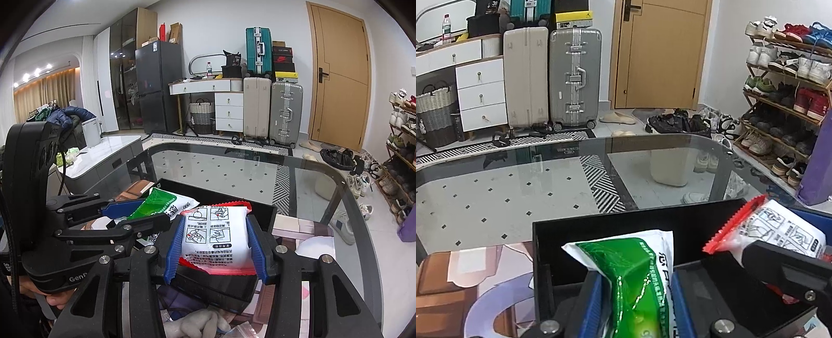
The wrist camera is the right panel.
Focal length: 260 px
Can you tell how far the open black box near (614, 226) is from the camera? around 18.4 cm
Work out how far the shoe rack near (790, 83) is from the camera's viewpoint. around 137.9 cm
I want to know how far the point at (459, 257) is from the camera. around 21.7 cm
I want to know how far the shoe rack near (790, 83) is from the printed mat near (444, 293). around 187.7 cm
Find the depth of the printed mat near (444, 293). around 17.5 cm
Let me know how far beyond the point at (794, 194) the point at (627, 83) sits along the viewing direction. around 106.2 cm
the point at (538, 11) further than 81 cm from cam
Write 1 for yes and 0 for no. 1
